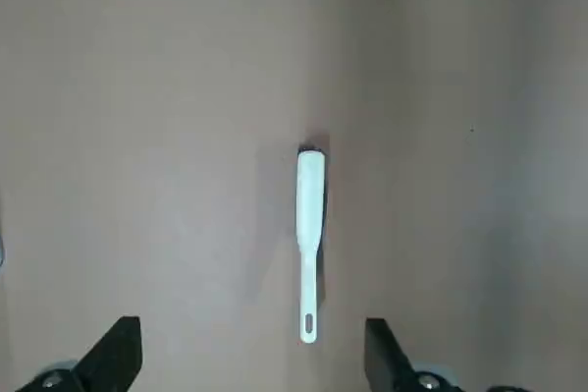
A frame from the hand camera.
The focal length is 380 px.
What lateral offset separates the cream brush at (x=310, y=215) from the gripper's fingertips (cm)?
5.2 cm to the right.

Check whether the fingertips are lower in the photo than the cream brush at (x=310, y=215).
Yes.

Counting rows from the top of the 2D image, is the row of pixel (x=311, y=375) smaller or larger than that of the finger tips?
Larger.

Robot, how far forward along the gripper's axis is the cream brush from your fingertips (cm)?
Roughly 39.7 cm.

